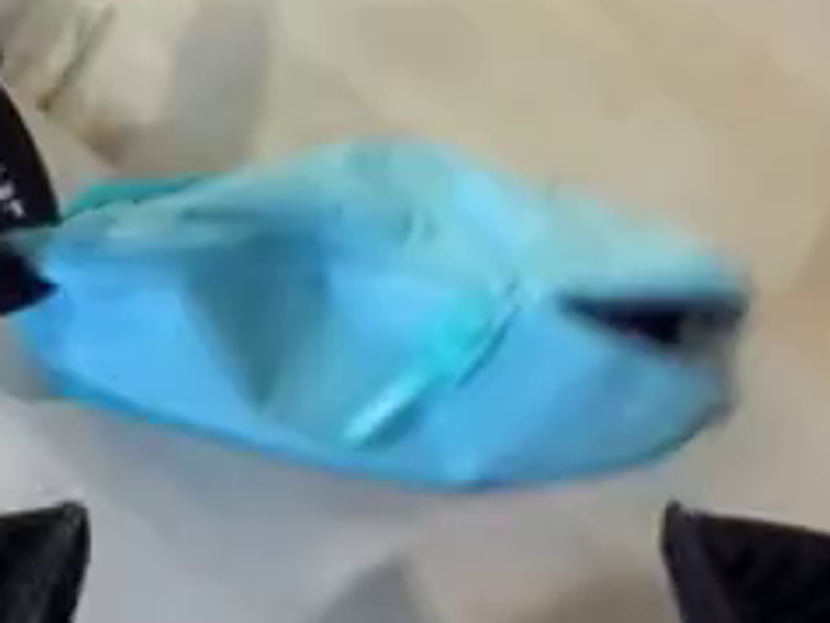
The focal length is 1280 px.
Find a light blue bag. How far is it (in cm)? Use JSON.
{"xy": [386, 313], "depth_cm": 36.2}
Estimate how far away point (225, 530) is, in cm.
43.3
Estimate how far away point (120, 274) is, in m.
0.355
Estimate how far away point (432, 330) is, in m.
0.357
